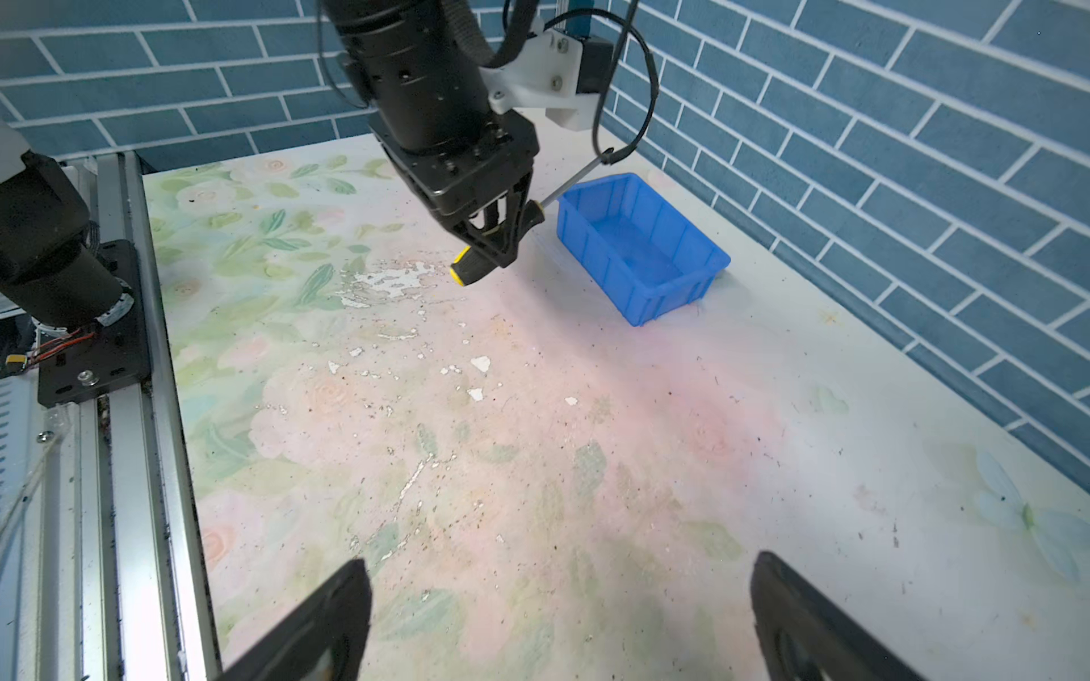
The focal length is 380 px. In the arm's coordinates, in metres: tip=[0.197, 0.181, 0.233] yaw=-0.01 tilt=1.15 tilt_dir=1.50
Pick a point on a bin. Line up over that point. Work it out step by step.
Bin: at (679, 295)
Spot straight below the gripper: (509, 640)
Error right in the image ≈ 0.178 m
Error up in the image ≈ 0.304 m
Image right, in the arm's axes = (cos(yaw), sin(yaw)) = (cos(-0.01), sin(-0.01)) = (1.000, -0.010)
Image up, in the arm's axes = (-sin(yaw), cos(yaw)) = (0.010, 1.000)
Move = error right * image right + error up * image up = 0.178 * (1.000, -0.010) + 0.304 * (0.010, 1.000) = (0.181, 0.302) m
New position = tip + move = (0.197, 0.181) + (0.181, 0.302) = (0.378, 0.483) m
Distance to move = sqrt(0.181^2 + 0.302^2) = 0.352 m
Already lined up (within 0.02 m)? 0.352 >= 0.02, so no
